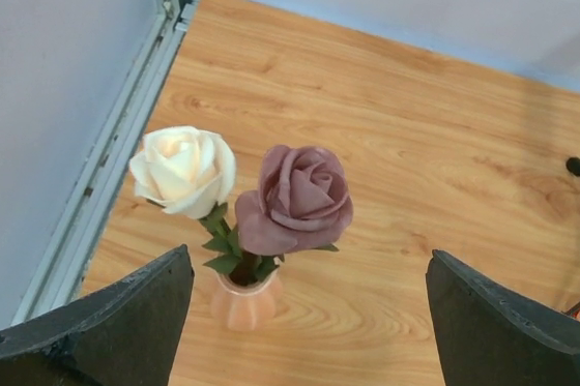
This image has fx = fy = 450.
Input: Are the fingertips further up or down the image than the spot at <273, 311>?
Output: The fingertips are further up in the image.
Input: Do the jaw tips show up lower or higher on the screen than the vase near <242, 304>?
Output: The jaw tips are higher in the picture.
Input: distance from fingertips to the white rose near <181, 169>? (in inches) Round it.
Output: Straight-line range from the fingertips to the white rose near <181, 169>: 3 inches.
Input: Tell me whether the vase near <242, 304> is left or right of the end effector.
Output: To bring the tool in line with the vase near <242, 304>, nudge it left.
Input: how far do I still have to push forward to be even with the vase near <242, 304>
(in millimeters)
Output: Ignoring sideways offset, the vase near <242, 304> is ahead of the fingertips along the gripper's pointing direction by 51 millimeters.
